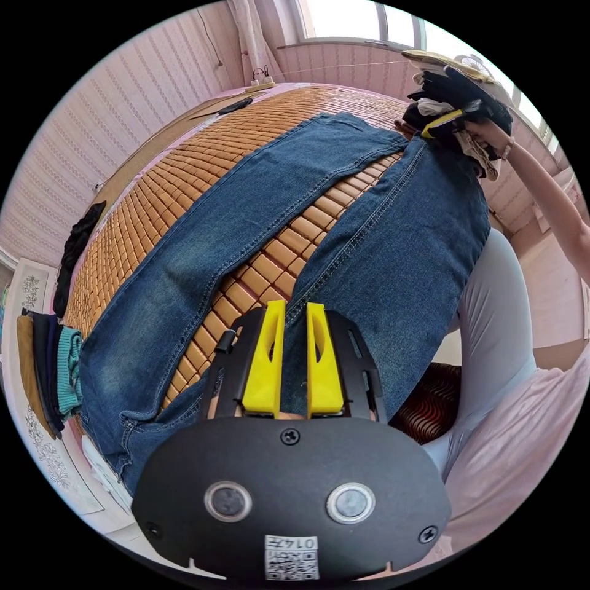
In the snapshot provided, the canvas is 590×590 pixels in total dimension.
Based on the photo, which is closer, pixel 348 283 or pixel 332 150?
pixel 348 283

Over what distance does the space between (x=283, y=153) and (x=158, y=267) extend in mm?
334

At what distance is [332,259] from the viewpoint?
0.198 metres

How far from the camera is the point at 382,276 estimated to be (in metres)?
0.190

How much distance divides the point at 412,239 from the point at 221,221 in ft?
0.949

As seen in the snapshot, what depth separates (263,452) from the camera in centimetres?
4.1

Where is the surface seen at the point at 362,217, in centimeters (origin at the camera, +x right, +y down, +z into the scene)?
(8.6, -10.9, 20.3)

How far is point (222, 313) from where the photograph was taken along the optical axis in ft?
0.712

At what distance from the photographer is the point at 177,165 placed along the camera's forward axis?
36.6 cm

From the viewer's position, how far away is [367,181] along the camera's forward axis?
0.237 meters

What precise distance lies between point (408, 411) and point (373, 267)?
1.649ft

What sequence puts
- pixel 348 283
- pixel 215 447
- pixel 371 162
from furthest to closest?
pixel 371 162, pixel 348 283, pixel 215 447

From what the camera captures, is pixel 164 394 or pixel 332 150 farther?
pixel 332 150

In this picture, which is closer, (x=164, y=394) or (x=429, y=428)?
(x=164, y=394)

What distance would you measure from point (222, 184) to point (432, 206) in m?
0.386

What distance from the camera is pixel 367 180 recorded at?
0.781 ft

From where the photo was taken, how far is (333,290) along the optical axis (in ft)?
0.636

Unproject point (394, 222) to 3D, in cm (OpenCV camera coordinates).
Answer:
(13.3, -10.7, 19.9)

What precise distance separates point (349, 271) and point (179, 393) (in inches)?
11.22

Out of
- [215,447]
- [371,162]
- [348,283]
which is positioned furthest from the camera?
[371,162]

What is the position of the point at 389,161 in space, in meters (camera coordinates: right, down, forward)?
(0.185, -0.276, 0.247)

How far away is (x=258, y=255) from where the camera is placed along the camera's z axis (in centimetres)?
22.9

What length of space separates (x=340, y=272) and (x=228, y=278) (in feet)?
0.489
